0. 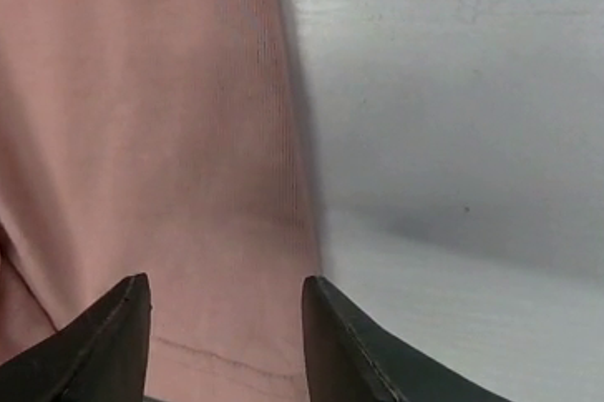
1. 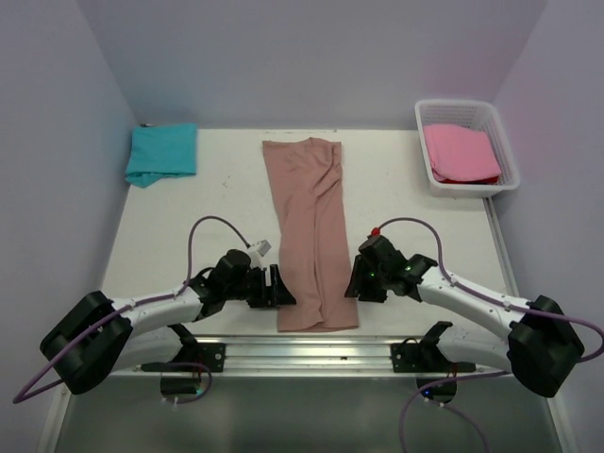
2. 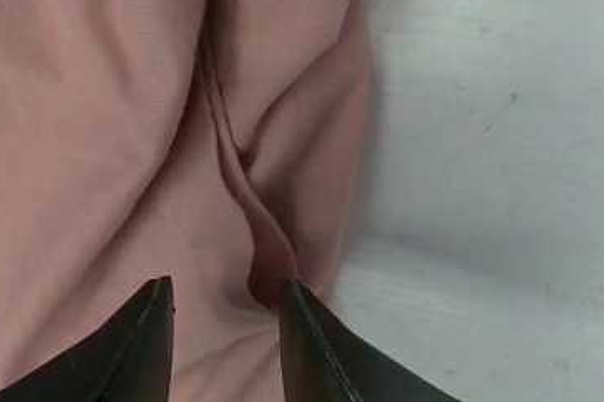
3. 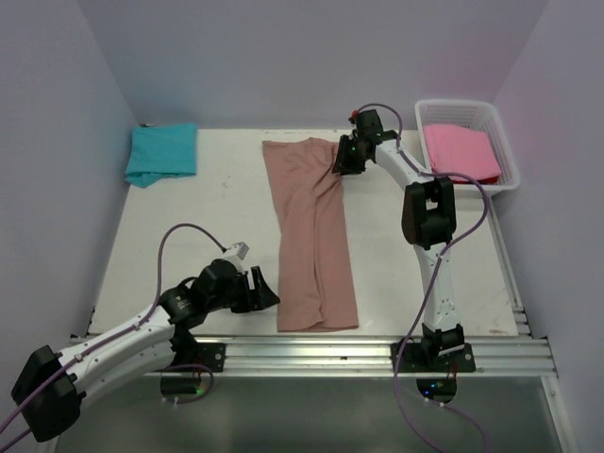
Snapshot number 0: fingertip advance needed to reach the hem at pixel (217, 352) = 0.012m
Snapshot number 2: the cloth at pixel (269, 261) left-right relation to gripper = right
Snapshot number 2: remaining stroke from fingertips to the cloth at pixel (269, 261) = 0.016m
